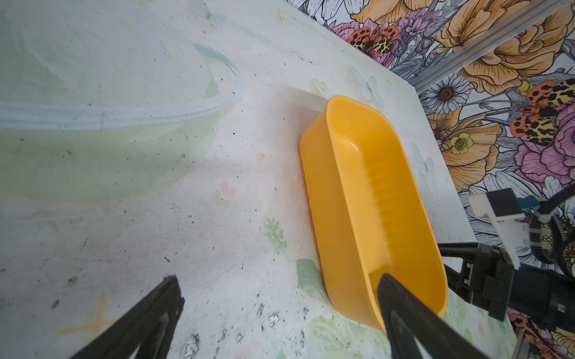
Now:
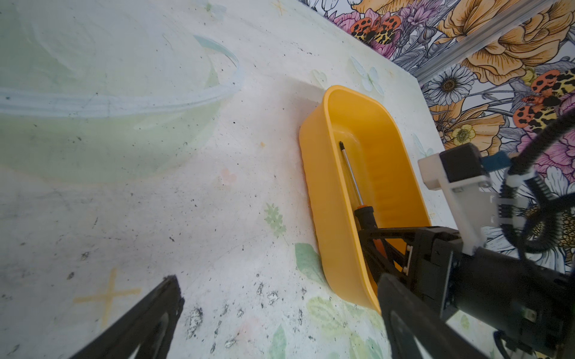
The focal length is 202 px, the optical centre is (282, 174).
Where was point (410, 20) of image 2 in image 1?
[408, 30]
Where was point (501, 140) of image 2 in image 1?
[499, 149]
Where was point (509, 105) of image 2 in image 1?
[506, 115]
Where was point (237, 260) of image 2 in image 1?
[236, 280]
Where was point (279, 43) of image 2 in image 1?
[279, 52]
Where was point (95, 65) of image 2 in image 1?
[89, 74]
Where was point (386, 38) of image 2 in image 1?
[385, 47]
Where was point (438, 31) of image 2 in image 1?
[436, 41]
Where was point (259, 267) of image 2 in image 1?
[259, 287]
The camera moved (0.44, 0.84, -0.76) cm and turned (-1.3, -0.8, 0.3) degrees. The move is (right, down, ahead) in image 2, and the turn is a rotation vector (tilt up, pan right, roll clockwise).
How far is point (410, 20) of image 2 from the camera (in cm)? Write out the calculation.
Same point in image 1: (408, 30)
Lens distortion: small, but non-square pixels can throw off triangulation
Depth by eye ≈ 53.9 cm
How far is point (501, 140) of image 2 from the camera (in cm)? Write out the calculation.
Same point in image 1: (499, 149)
Lens distortion: small
With the camera's turn undone = (499, 149) rotated by (1.3, 0.8, -0.3) degrees = (506, 143)
Shift in x = 506 - 501 = 5 px, too small to triangulate
Depth by eye ≈ 61.5 cm
